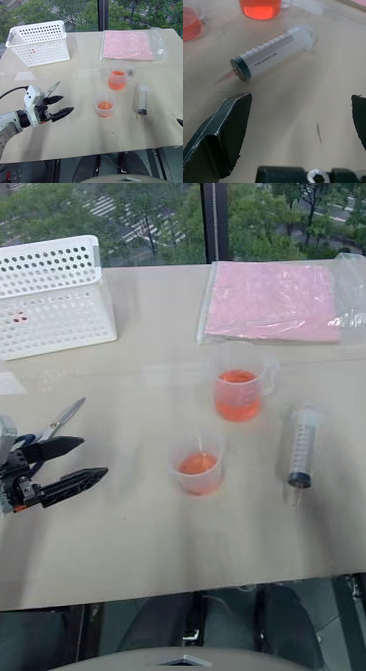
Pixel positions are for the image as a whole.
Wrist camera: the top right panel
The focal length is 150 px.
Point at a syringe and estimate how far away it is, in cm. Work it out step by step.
Position in the image: (271, 50)
Edge pixels: (267, 41), (278, 62)
Size in pixels = √((278 - 267)² + (62 - 41)²) = 24 px
Actual size ≈ 3.5 cm
Distance from the camera = focal length · actual size / size in pixels = 150 · 3.5 / 24 = 21.9 cm
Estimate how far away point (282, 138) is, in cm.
16.9
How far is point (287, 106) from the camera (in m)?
0.19
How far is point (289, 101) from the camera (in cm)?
19.5
